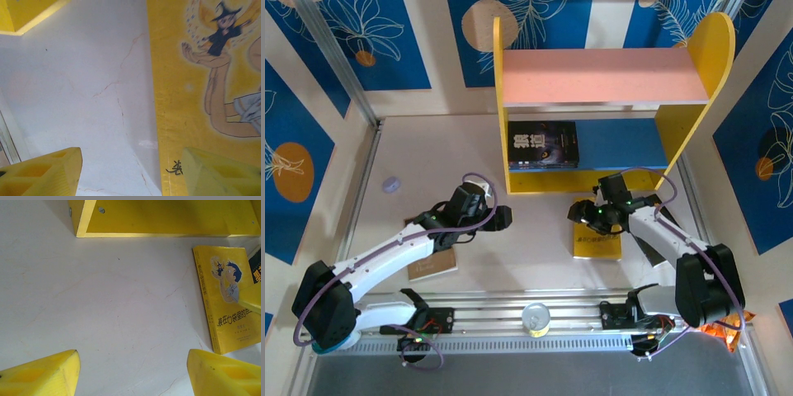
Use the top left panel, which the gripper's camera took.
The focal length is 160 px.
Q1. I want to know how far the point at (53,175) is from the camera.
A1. 2.5 inches.

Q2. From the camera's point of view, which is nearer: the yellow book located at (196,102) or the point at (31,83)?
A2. The yellow book located at (196,102).

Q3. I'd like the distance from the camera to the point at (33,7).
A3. 7.8 inches.

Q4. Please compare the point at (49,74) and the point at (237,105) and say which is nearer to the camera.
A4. The point at (237,105).

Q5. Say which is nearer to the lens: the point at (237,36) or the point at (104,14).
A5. The point at (237,36).

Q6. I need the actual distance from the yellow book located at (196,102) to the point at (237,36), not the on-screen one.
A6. 1.9 inches.

